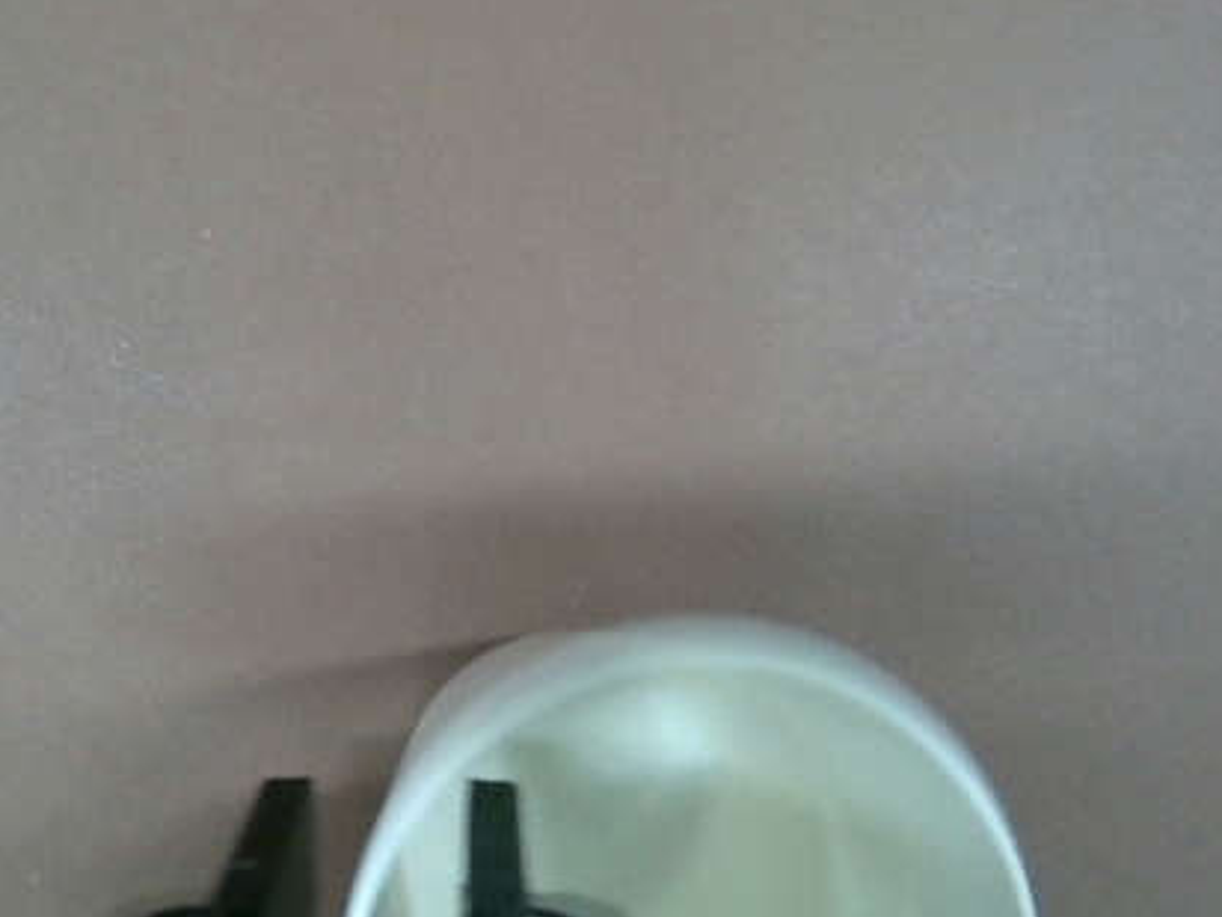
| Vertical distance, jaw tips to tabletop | 1.4 inches |
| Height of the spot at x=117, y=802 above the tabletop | 0.0 inches |
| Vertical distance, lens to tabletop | 7.9 inches |
